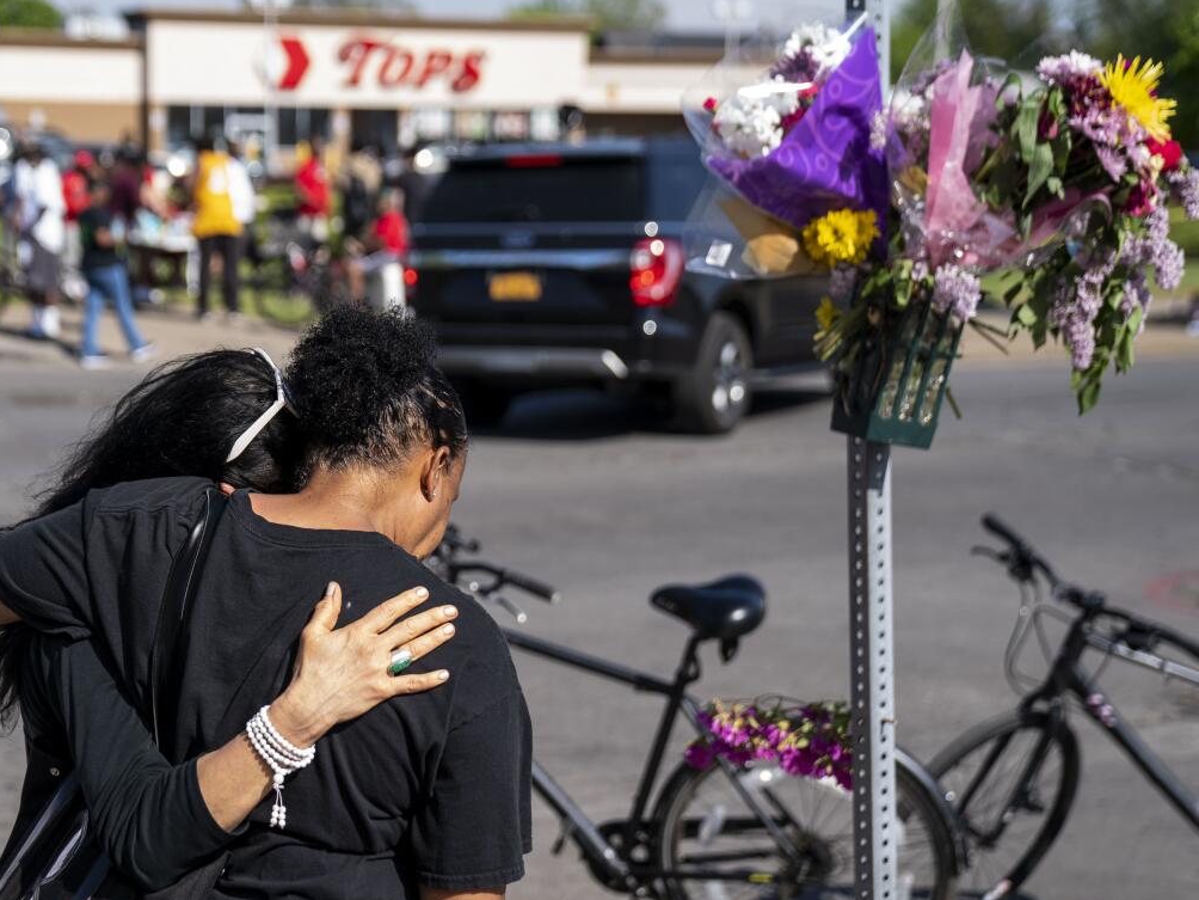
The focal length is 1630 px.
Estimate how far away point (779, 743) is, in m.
3.693
